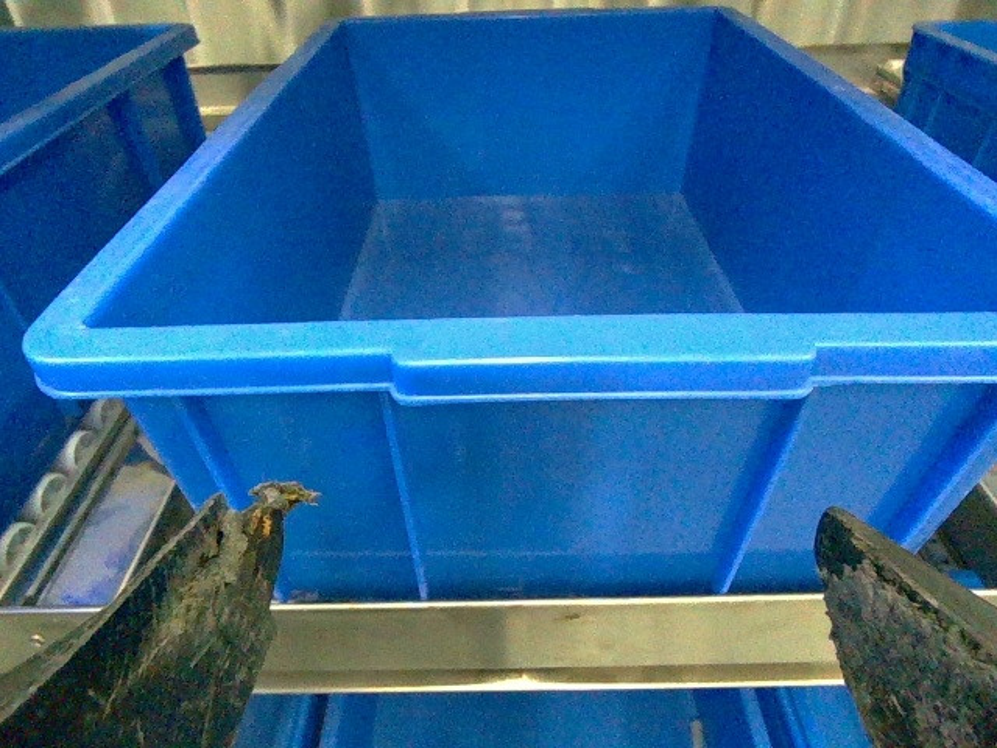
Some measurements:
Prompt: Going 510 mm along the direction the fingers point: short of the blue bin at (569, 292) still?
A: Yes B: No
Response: B

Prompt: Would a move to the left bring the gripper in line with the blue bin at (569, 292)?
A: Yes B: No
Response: B

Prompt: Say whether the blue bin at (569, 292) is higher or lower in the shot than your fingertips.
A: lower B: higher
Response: B

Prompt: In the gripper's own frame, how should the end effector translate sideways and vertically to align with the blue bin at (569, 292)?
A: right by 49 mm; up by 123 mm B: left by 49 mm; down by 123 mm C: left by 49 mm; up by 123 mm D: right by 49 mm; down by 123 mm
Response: D

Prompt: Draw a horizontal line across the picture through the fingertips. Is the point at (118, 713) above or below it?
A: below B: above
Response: A

